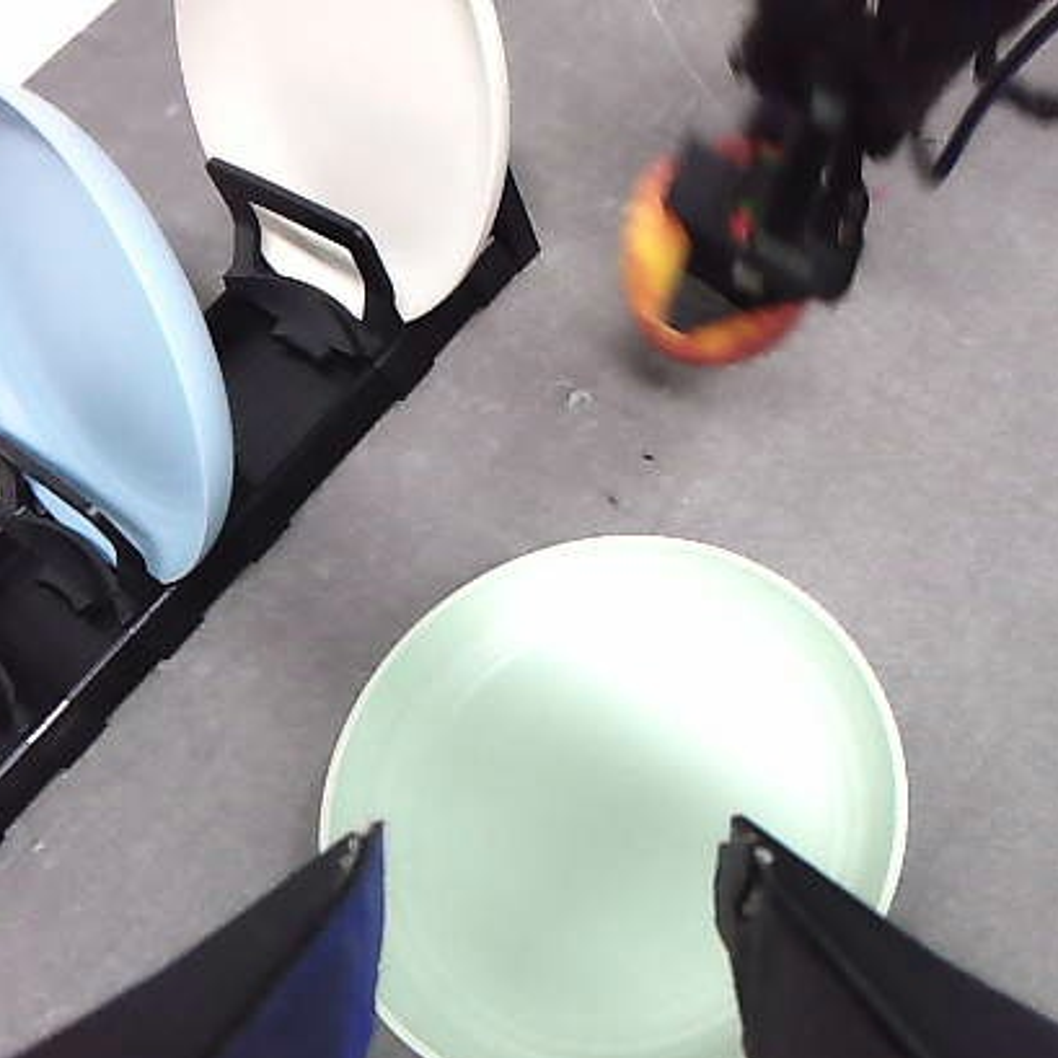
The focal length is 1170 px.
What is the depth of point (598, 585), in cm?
44.6
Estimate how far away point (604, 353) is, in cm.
51.5
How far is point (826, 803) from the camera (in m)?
0.393
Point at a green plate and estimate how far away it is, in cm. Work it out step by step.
Location: (611, 816)
Edge pixels: (408, 1048), (800, 593)
Size in pixels = √((800 - 408)² + (1048 - 593)²) = 601 px
Real size ≈ 19.9 cm
Depth = focal length · real size / size in pixels = 1170 · 19.9 / 601 = 38.7 cm
